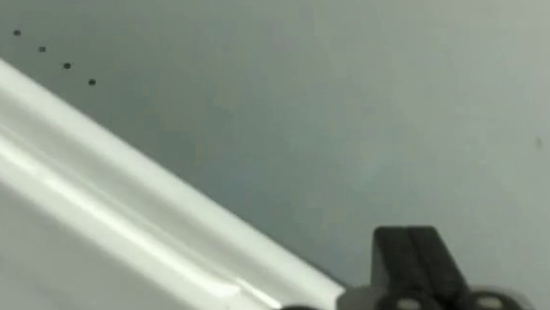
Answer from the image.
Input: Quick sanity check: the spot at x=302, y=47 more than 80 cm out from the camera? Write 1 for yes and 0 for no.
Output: 0
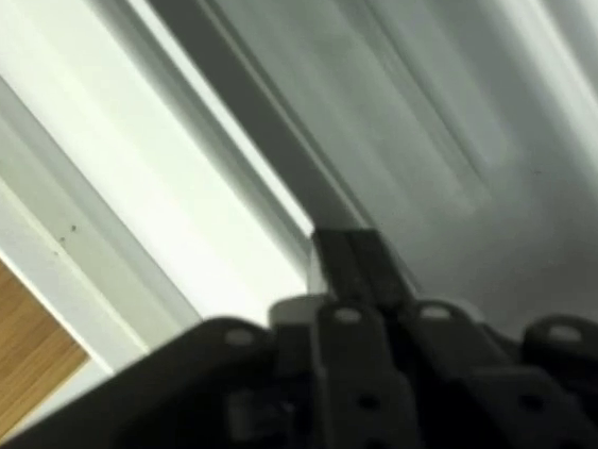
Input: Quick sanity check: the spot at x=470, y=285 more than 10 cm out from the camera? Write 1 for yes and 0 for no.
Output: 1
